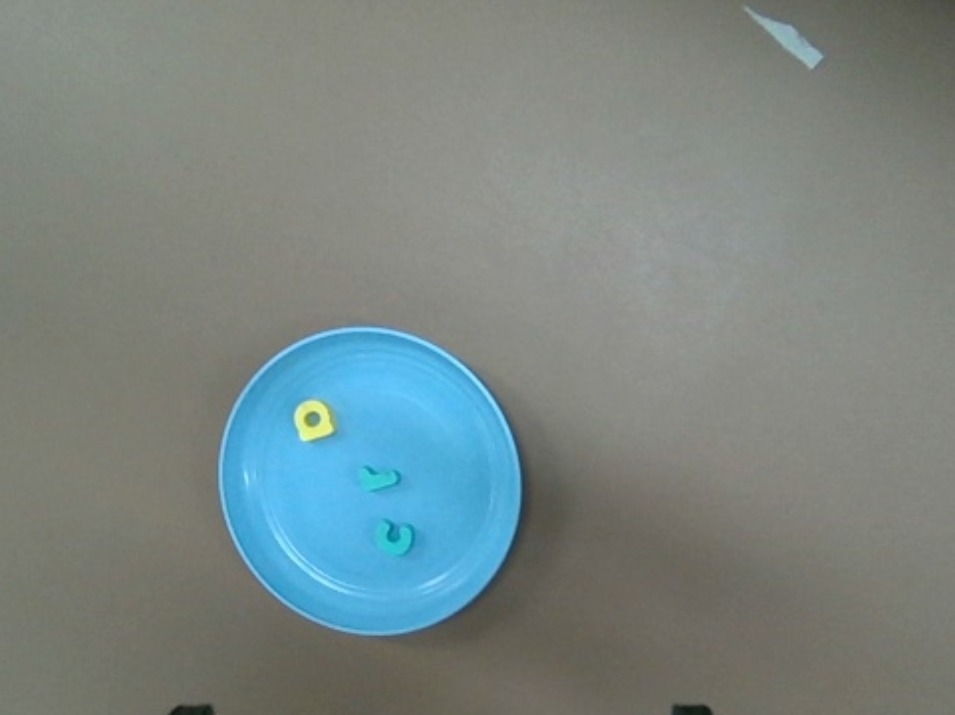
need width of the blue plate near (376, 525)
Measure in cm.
approximately 19.7 cm
